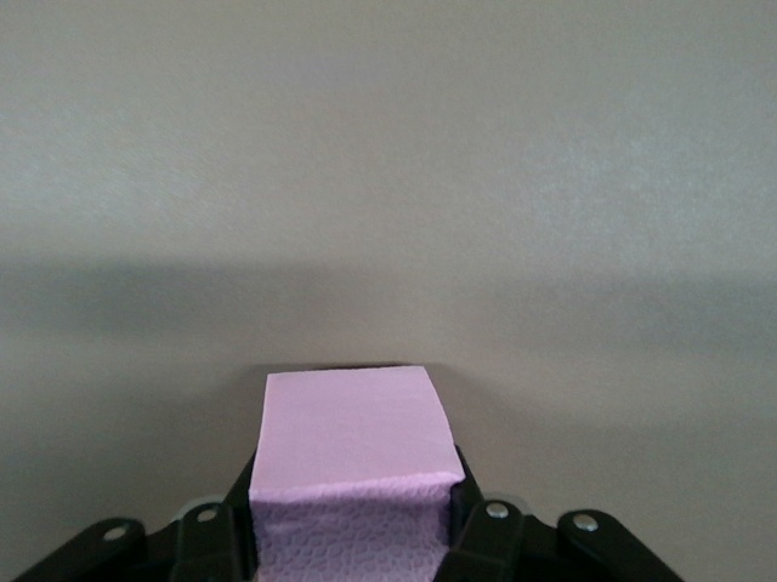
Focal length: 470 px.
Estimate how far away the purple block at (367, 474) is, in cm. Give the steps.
Physical span ≈ 5.7 cm
Opposite edges: (253, 474), (463, 474)
Span in pixels = 463 − 253 = 210 px
Distance = focal length × physical span ÷ span in pixels = 470 × 5.7 ÷ 210 = 12.8 cm
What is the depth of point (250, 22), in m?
0.180
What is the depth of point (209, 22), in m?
0.180
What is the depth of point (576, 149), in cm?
18.3
